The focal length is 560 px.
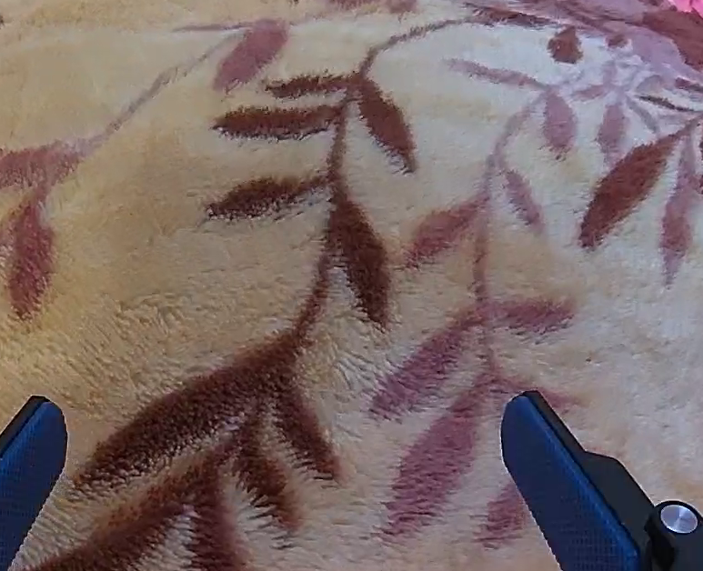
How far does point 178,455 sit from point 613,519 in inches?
3.82

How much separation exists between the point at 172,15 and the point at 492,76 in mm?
157

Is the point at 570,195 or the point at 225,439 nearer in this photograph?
the point at 225,439

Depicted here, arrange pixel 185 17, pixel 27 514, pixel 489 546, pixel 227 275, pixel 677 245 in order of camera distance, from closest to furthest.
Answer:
pixel 27 514
pixel 489 546
pixel 227 275
pixel 677 245
pixel 185 17

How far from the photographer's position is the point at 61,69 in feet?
0.66

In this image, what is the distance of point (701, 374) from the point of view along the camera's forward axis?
169mm

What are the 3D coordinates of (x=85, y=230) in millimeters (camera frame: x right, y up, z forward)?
(-80, 16, 155)

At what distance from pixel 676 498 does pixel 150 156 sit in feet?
0.66

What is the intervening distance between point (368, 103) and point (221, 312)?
4.36 inches

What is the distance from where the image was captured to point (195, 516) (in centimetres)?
11.8

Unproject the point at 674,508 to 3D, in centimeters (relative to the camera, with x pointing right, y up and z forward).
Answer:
(5.4, -3.7, 7.6)

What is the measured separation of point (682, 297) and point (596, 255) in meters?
0.04

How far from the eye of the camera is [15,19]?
0.23 m

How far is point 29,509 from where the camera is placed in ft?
0.29

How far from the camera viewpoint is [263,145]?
0.19 metres

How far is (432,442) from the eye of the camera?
144 mm

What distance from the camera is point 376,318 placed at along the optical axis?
0.16m

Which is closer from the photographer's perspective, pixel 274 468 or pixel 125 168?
pixel 274 468

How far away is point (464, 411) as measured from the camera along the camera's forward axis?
151 millimetres

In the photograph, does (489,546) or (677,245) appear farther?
(677,245)

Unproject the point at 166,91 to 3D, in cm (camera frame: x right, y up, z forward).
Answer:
(-7.1, 7.6, 20.0)

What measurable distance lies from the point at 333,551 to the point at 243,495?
25mm

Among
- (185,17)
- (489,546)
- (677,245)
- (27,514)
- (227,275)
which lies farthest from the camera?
(185,17)
